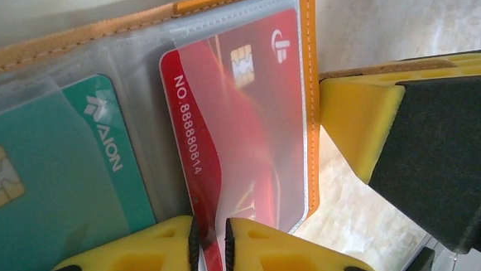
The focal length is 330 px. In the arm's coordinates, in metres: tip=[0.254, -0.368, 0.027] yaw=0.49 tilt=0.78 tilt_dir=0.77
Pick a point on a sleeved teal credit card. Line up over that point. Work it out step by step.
Sleeved teal credit card: at (43, 186)
Where the gripper would land: (209, 230)
Error right in the image ≈ -0.042 m
Error up in the image ≈ 0.028 m
Image right, in the arm's axes = (cos(yaw), sin(yaw)) = (cos(0.49), sin(0.49)) = (0.882, 0.471)
Image up, in the arm's axes = (-sin(yaw), cos(yaw)) = (-0.471, 0.882)
Move = error right × image right + error up × image up = -0.042 × (0.882, 0.471) + 0.028 × (-0.471, 0.882) = (-0.050, 0.005) m
Target = tip + move = (0.254, -0.368) + (-0.050, 0.005) = (0.204, -0.363) m
Length of the move = √((-0.050)² + 0.005²) = 0.050 m
Lined up to begin with (within 0.02 m)? 0.050 ≥ 0.02, so no
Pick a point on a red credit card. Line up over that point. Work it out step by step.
Red credit card: at (241, 137)
Where the gripper would land: (209, 230)
Error right in the image ≈ 0.012 m
Error up in the image ≈ 0.027 m
Image right, in the arm's axes = (cos(yaw), sin(yaw)) = (cos(0.49), sin(0.49)) = (0.882, 0.471)
Image up, in the arm's axes = (-sin(yaw), cos(yaw)) = (-0.471, 0.882)
Move = error right × image right + error up × image up = 0.012 × (0.882, 0.471) + 0.027 × (-0.471, 0.882) = (-0.002, 0.029) m
Target = tip + move = (0.254, -0.368) + (-0.002, 0.029) = (0.252, -0.339) m
Length of the move = √((-0.002)² + 0.029²) = 0.029 m
Lined up to begin with (within 0.02 m)? 0.029 ≥ 0.02, so no
